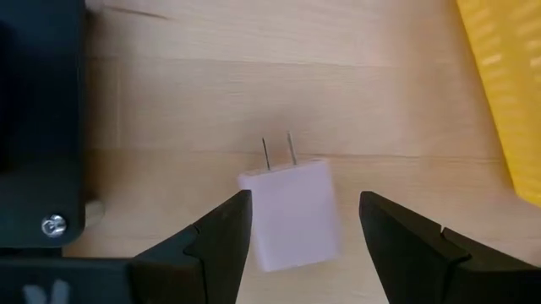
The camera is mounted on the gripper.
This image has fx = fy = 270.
tool tip to the small pink block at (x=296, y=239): 24 mm.
planar TCP move to the yellow basket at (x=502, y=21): Right: 92 mm, up: 70 mm.
the yellow basket forward separation from the fingertips along the gripper's axis: 38 mm.
